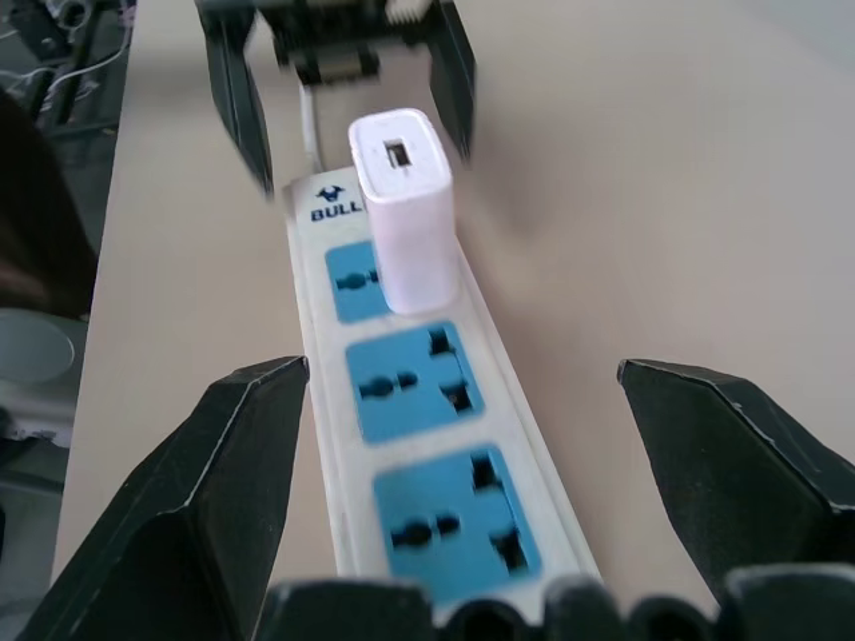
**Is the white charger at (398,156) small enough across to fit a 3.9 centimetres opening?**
yes

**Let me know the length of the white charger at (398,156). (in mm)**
58 millimetres

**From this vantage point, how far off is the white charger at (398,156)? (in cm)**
13.7 centimetres

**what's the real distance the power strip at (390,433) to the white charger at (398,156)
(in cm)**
7.2 centimetres

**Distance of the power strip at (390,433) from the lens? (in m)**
0.138 metres

